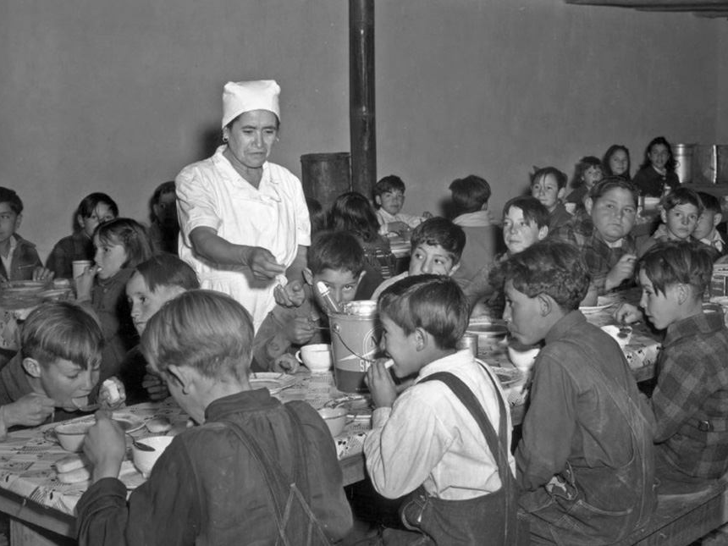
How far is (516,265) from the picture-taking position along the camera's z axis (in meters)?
3.07

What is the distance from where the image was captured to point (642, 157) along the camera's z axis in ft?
44.5

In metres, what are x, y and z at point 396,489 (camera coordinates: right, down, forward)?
(0.08, 0.54, 2.57)

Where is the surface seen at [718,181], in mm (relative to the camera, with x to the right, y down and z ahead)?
(4394, -1135, 12551)

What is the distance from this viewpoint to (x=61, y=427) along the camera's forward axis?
2.76 m

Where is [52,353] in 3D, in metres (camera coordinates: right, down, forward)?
(-0.92, 0.24, 3.08)

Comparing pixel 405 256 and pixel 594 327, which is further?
pixel 405 256

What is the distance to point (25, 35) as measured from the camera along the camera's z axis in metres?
7.08

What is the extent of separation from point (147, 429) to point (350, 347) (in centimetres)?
65

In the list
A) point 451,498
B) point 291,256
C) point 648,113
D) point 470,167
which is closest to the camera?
point 451,498

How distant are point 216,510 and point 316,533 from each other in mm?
251

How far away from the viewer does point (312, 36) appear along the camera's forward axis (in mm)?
8941

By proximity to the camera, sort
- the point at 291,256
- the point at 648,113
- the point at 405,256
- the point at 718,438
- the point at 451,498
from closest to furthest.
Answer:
1. the point at 451,498
2. the point at 718,438
3. the point at 291,256
4. the point at 405,256
5. the point at 648,113

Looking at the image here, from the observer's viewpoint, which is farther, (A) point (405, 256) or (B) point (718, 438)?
(A) point (405, 256)

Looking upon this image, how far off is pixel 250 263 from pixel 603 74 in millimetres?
9784

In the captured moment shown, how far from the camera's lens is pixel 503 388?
128 inches

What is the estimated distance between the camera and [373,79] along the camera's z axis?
9130mm

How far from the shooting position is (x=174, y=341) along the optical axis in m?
2.16

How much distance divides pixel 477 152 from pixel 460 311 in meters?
8.22

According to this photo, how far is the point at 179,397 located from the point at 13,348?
3.18 meters

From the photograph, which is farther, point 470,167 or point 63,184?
point 470,167

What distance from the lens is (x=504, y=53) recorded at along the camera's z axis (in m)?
11.0

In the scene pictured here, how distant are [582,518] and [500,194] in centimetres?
832
